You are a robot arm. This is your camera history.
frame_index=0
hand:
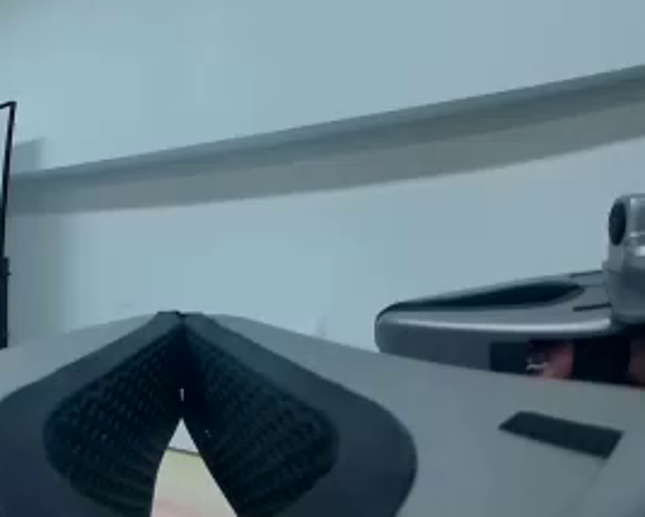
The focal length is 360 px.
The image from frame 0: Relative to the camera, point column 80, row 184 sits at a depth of 119.4 centimetres.
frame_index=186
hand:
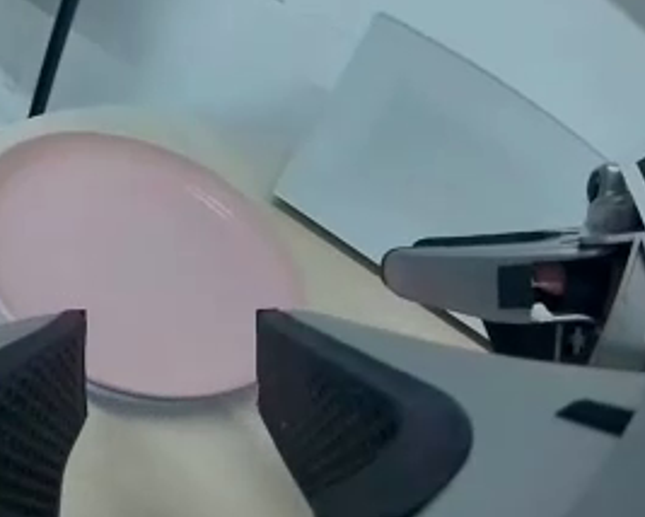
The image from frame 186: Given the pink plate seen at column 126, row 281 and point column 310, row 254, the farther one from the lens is point column 310, row 254.
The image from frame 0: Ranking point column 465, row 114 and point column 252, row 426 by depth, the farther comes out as point column 465, row 114.
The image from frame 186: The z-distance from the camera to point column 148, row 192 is 30.8 centimetres.
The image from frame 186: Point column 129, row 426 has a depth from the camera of 18.4 centimetres.
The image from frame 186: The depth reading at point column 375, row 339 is 8.7 centimetres.
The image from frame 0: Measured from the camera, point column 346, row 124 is 97.2 centimetres away.
